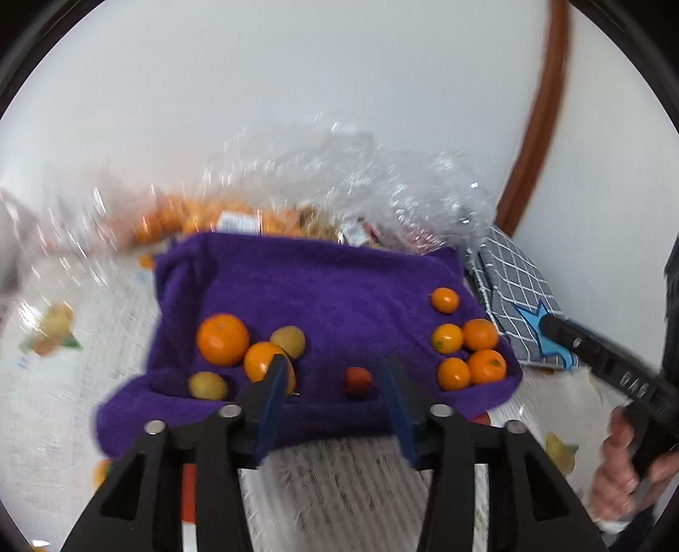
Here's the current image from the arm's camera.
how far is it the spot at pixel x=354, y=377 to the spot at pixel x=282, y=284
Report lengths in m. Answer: Approximately 0.135 m
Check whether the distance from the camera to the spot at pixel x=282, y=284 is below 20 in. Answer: Yes
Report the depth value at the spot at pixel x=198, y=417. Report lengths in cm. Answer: Approximately 12.0 cm
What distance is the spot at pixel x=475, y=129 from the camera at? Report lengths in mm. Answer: Approximately 430 mm
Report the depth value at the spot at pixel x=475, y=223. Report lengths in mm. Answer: Approximately 352 mm
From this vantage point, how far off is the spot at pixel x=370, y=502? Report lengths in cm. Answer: Approximately 13.3 cm
